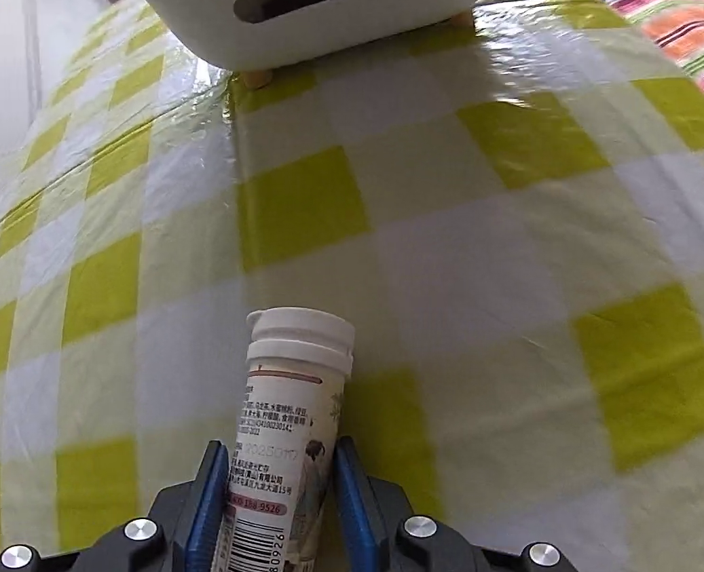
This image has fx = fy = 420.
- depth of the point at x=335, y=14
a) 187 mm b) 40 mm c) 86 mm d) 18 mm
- a
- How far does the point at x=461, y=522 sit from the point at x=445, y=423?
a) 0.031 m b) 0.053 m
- a
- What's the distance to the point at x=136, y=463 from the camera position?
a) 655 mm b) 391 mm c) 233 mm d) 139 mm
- d
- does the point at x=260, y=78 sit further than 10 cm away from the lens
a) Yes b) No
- a
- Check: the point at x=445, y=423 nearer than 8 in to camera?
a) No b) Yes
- b
